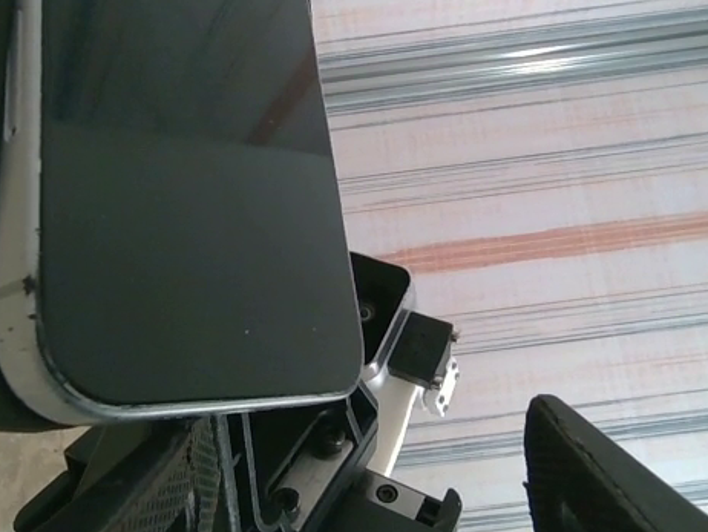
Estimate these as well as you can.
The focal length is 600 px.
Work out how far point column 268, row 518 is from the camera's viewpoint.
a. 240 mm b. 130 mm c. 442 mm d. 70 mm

b

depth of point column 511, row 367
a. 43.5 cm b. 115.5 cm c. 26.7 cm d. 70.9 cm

d

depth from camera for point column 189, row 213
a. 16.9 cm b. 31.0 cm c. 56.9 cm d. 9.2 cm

d

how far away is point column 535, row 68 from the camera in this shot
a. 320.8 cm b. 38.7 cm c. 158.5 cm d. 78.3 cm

d

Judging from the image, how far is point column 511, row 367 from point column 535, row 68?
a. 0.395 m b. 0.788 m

a

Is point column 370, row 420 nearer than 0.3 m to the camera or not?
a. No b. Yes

b

